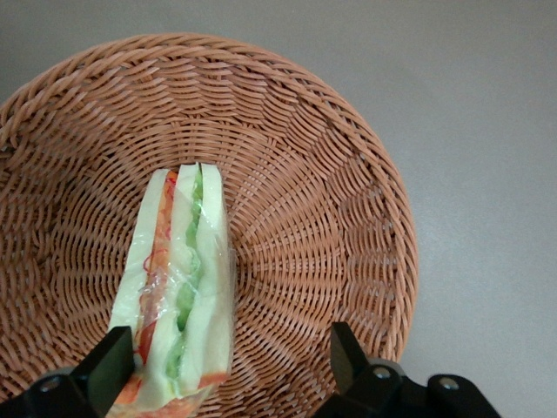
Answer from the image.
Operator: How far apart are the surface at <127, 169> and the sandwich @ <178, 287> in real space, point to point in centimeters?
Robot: approximately 12.5 cm
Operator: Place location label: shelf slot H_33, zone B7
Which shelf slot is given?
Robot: The shelf slot is H_33.
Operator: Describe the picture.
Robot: A wrapped sandwich lies in a round brown wicker basket on a plain grey surface, with two black gripper fingers at the bottom edge.
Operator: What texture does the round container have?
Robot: It has a woven, wicker-like texture.
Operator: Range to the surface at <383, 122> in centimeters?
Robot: approximately 26.0 cm
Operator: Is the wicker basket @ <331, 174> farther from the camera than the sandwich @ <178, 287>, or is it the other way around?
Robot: the wicker basket
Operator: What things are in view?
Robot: In view are a wrapped sandwich, a wicker basket, a grey surface and two black gripper fingers.
